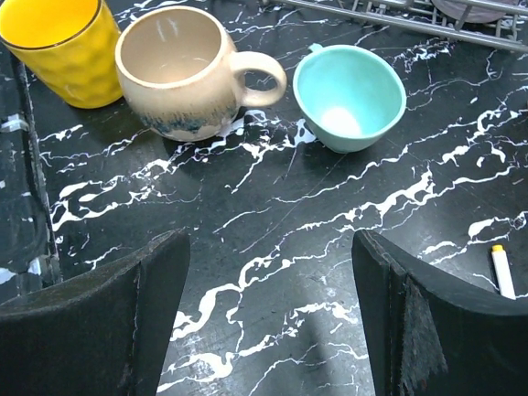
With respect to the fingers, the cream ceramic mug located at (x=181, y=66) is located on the left.
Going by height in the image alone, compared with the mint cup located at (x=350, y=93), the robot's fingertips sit lower.
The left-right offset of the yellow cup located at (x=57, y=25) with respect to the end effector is 21.0 centimeters to the left.
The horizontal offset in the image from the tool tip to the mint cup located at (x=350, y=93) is 6.6 centimeters to the right.
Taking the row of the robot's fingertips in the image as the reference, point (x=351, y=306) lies below it.
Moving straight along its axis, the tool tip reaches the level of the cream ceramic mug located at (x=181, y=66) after 21.9 centimeters.
